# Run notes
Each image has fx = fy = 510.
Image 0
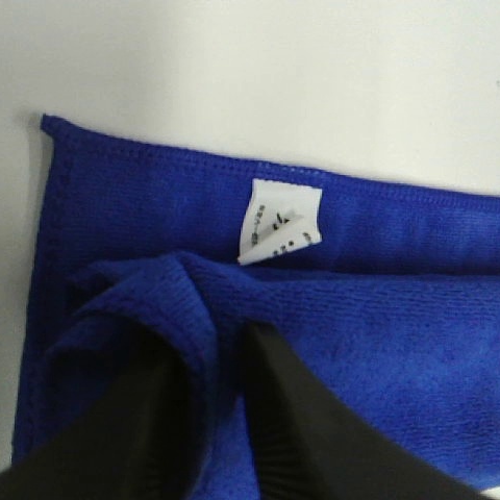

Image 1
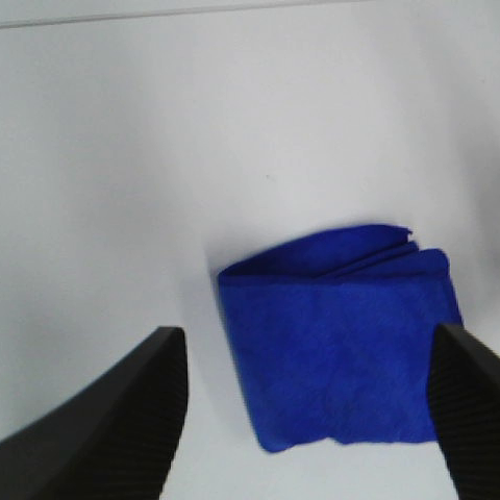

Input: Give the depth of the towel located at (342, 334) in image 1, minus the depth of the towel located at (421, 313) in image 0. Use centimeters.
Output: 18.9 centimeters
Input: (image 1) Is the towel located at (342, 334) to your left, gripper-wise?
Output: no
